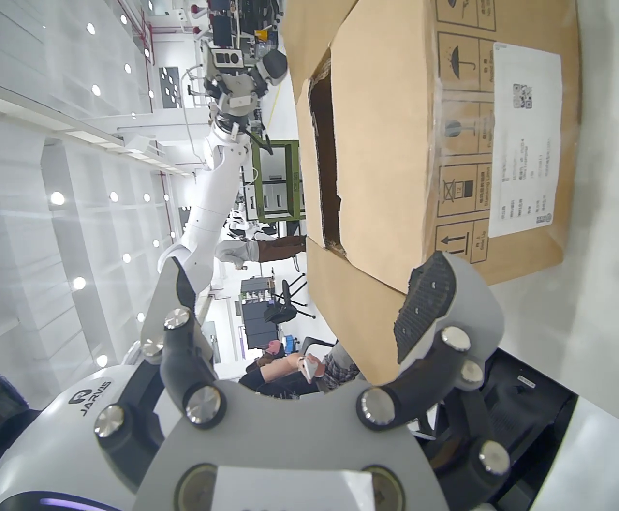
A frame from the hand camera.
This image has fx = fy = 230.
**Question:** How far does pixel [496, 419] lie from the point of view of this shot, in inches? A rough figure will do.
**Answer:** About 22 in

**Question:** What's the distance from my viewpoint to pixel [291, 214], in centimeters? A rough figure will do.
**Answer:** About 209 cm

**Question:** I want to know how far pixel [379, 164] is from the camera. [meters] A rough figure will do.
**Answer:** About 0.19 m

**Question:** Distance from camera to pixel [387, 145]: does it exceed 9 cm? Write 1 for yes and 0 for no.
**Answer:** 1

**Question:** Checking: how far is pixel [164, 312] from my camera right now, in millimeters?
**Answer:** About 88 mm

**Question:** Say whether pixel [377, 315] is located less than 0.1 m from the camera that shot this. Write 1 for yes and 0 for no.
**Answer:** 0

